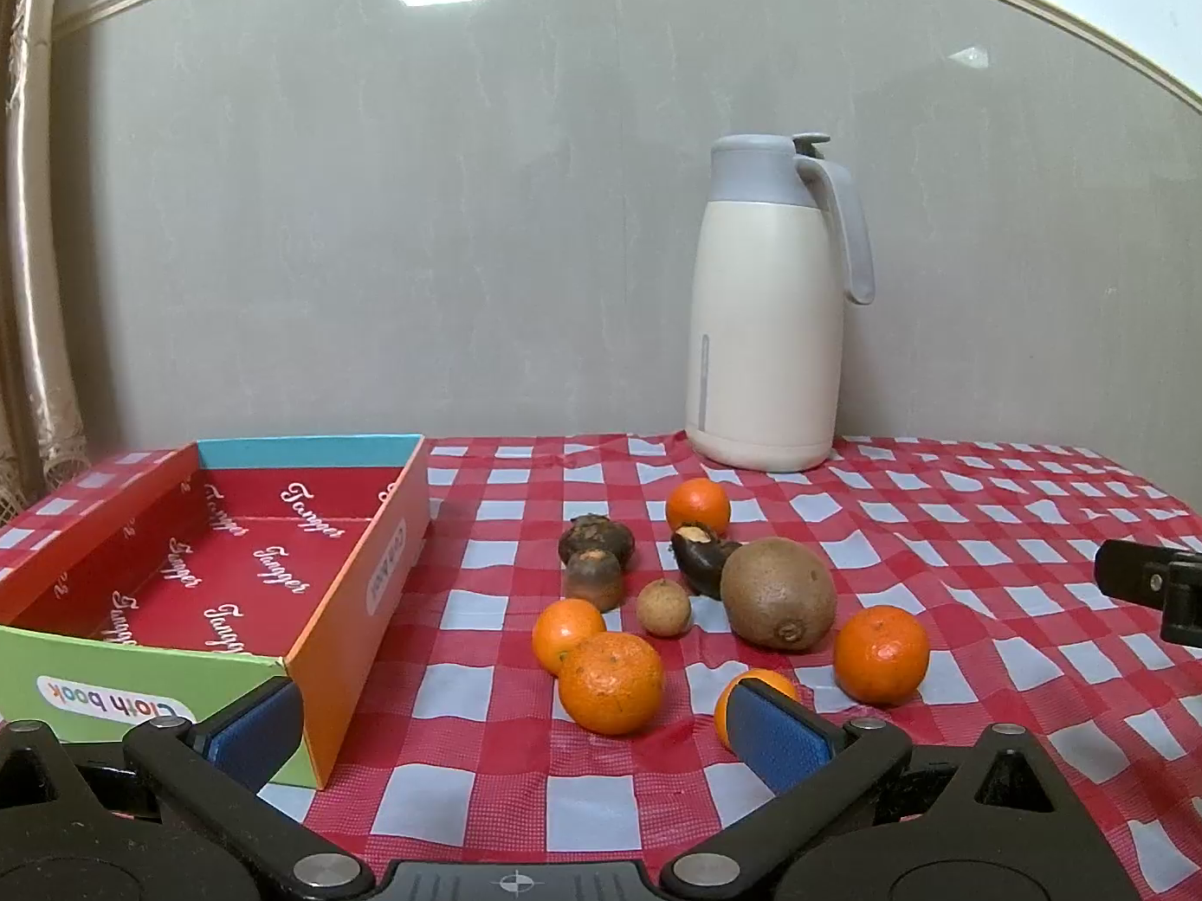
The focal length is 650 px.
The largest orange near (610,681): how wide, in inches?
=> 1.5 in
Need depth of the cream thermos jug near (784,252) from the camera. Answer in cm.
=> 41.6 cm
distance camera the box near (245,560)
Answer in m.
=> 0.369 m
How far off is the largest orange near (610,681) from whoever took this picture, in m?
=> 0.223 m
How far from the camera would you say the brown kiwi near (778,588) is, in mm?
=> 263 mm
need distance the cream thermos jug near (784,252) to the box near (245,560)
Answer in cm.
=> 42.5 cm
